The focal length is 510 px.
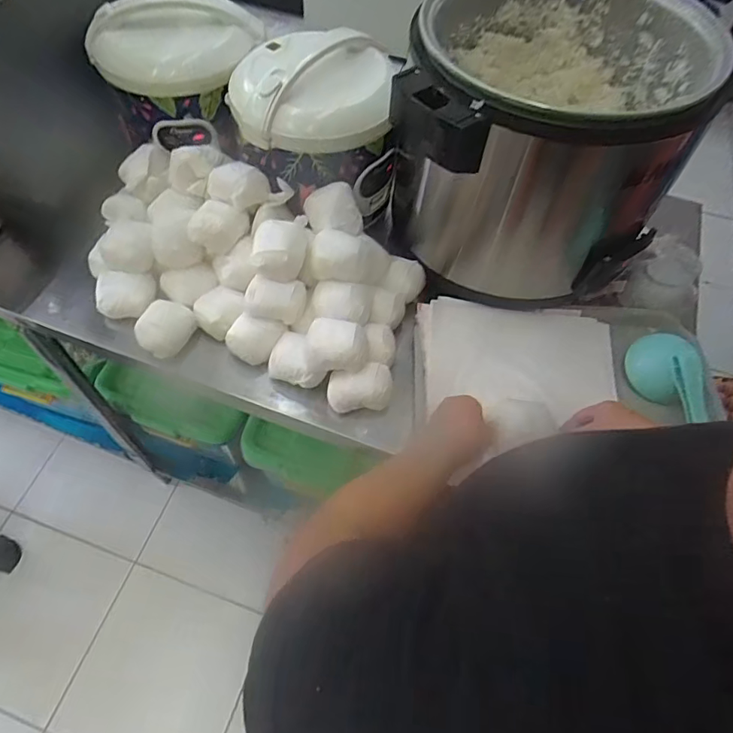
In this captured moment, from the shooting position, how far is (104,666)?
124.8 centimetres

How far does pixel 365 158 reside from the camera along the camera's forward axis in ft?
2.352

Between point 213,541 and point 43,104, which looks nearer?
point 43,104

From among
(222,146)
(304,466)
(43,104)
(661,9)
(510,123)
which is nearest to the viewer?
(510,123)

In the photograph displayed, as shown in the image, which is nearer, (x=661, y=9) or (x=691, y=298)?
(x=661, y=9)

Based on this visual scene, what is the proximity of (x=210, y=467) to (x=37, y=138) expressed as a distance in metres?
0.868

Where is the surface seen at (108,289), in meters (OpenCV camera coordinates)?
(-0.378, -0.112, 0.730)

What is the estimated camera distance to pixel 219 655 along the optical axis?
1.313 m

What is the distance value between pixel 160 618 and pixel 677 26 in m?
1.567

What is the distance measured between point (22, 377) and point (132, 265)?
0.643m

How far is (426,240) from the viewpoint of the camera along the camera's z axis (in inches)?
31.07

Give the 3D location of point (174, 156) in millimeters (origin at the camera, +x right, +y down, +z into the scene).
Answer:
(-290, -315, 757)

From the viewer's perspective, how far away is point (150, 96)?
2.414ft

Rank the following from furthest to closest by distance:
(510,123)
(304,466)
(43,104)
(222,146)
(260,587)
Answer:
(260,587)
(304,466)
(222,146)
(43,104)
(510,123)

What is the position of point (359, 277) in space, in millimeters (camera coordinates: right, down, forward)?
(-10, -124, 708)

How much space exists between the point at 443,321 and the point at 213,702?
115.4 centimetres

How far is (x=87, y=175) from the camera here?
0.816m

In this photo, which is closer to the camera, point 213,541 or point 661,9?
point 661,9

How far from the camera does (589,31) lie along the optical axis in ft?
2.318

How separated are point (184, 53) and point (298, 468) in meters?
0.765

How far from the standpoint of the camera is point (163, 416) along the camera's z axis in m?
1.130

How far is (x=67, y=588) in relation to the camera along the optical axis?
1.396 meters
